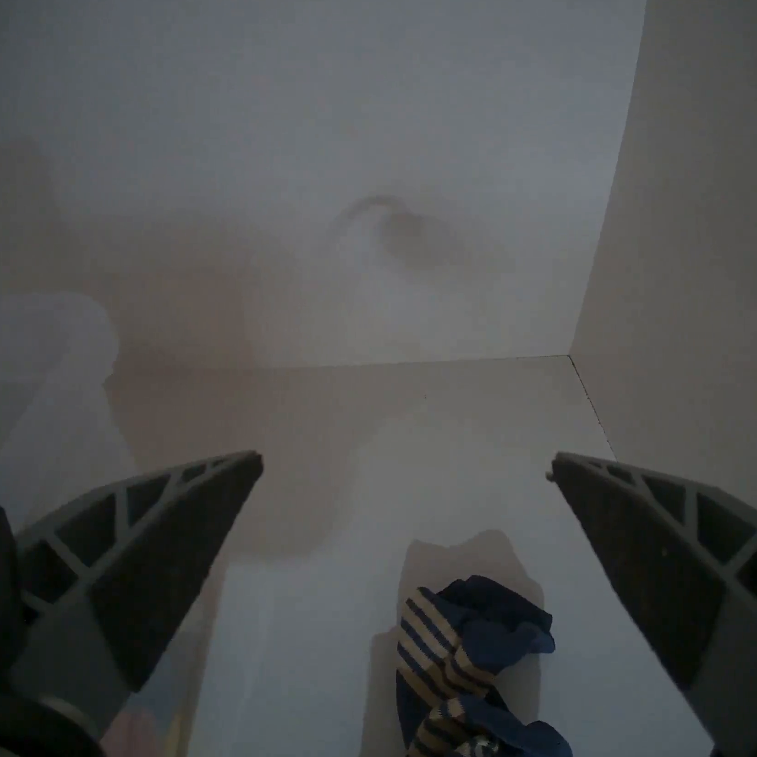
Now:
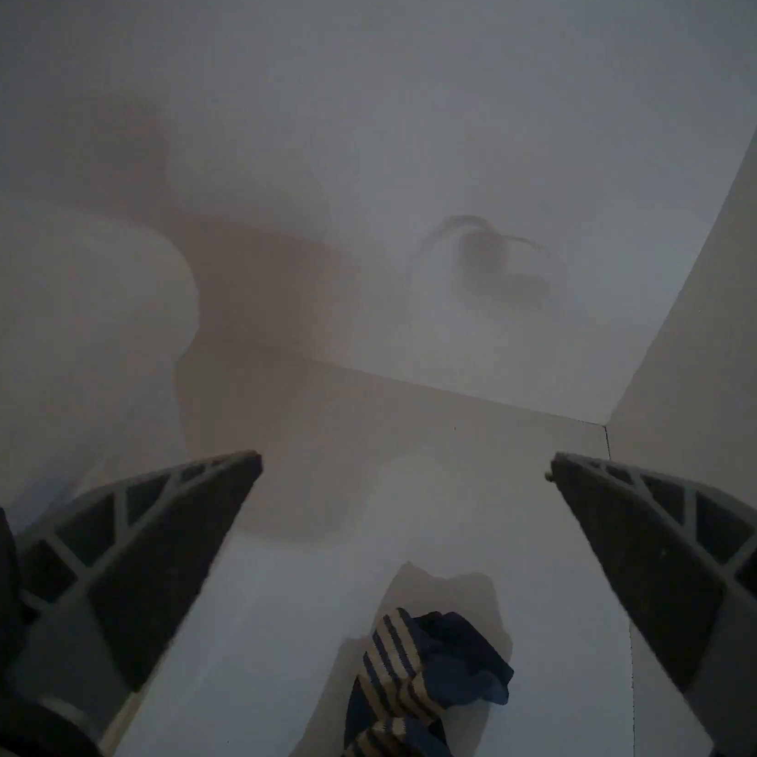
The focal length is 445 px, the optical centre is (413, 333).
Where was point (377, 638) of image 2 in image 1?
[406, 624]
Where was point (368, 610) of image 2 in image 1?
[388, 600]
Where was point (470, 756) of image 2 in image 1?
[536, 713]
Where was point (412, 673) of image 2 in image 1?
[451, 649]
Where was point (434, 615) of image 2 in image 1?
[456, 584]
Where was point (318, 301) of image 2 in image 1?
[252, 305]
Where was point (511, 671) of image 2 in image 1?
[549, 616]
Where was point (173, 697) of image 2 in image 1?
[216, 749]
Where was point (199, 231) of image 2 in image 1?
[107, 265]
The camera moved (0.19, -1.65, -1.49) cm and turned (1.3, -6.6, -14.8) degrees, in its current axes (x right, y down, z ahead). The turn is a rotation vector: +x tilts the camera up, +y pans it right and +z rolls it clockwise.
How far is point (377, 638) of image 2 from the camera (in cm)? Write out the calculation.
Match in image 1: (406, 624)
Lens distortion: too large to triangulate
Depth ~ 27.9 cm
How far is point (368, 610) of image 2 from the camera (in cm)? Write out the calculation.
Match in image 1: (388, 600)
Lens distortion: too large to triangulate
Depth ~ 30.4 cm
